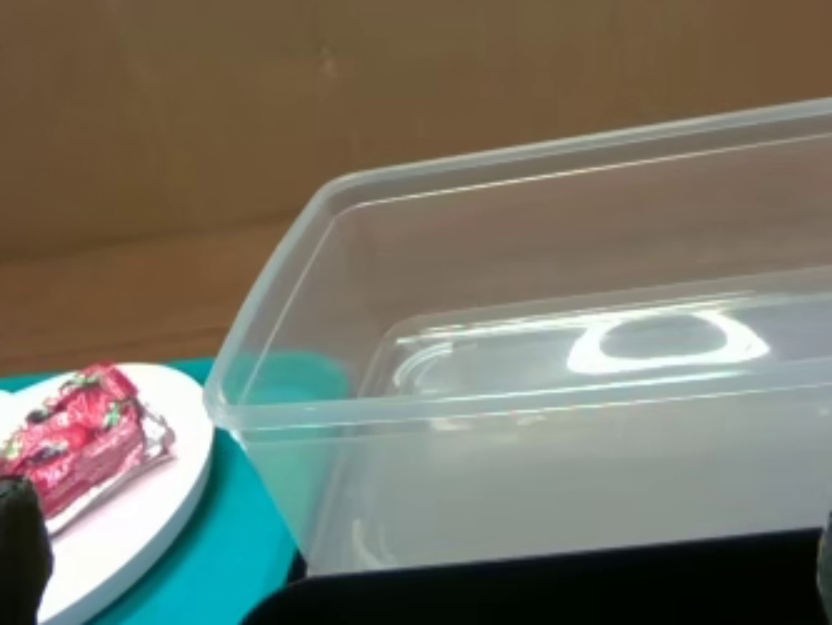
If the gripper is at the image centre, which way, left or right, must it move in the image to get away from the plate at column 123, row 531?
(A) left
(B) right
B
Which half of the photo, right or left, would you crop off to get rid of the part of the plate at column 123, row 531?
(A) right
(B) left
B
